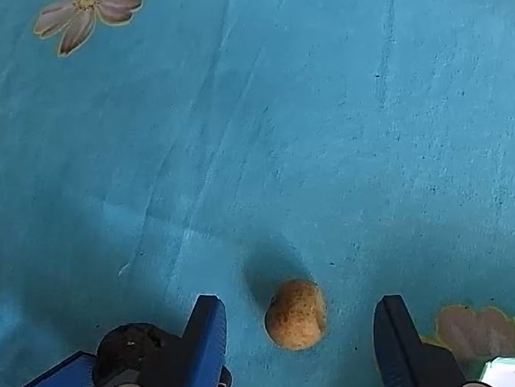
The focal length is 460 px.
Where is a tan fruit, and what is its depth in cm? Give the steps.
Location: (295, 313)
Opposite edges: (293, 279), (298, 351)
Apparent span = √((298 - 293)² + (351 - 279)²) = 72 px
Real span ≈ 2.6 cm
Distance = focal length · real span / apparent span = 460 · 2.6 / 72 = 16.6 cm
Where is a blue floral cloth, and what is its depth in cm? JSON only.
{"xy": [373, 139], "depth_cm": 19.5}
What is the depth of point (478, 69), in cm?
19.7
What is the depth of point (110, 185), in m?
0.212
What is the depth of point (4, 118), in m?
0.243
